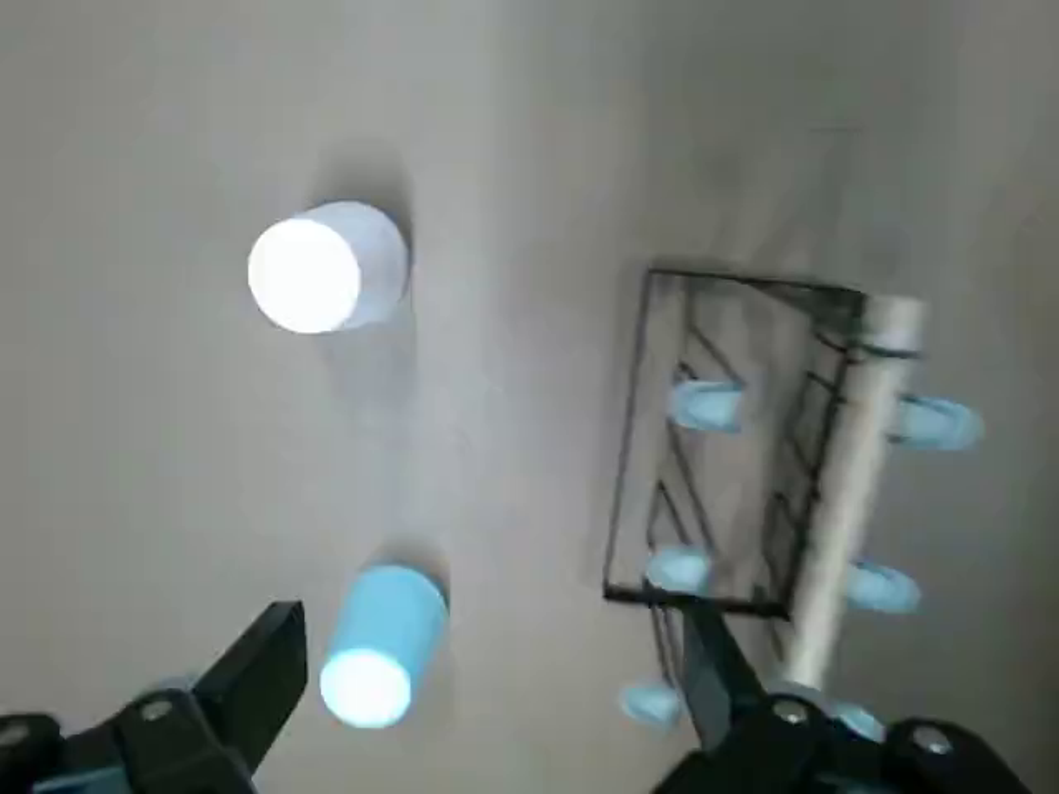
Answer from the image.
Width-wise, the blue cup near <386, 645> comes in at 6.5 cm.
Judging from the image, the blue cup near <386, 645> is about 10.7 cm long.
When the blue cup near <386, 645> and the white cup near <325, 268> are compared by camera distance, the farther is the blue cup.
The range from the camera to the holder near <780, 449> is 42.9 cm.
